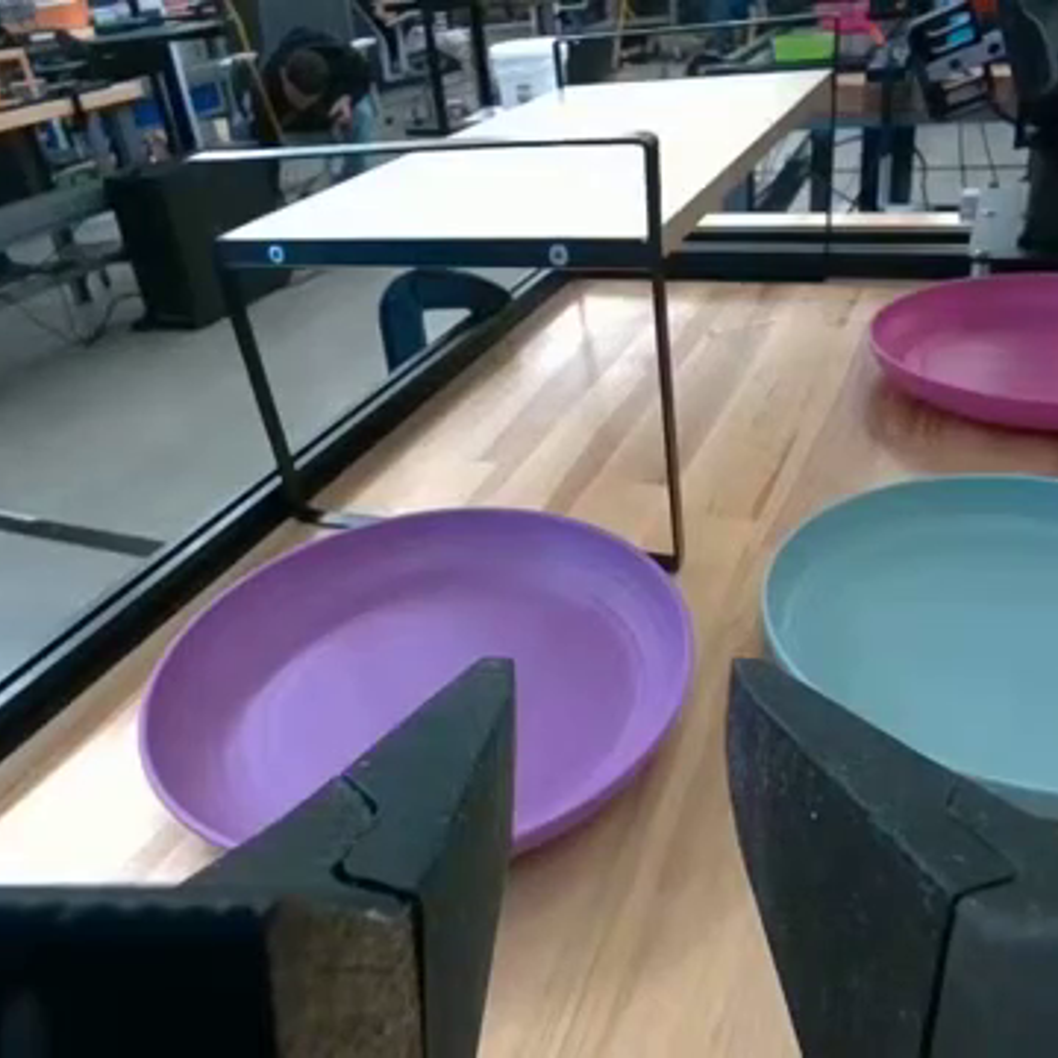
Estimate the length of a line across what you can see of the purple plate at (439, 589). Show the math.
Physical size ≈ 19.1 cm
Edges: (158, 673), (686, 683)
Size in pixels = √((686 − 158)² + (683 − 673)²) = 528 px
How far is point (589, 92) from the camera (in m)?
0.670
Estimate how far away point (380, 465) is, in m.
0.530
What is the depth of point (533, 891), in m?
0.280
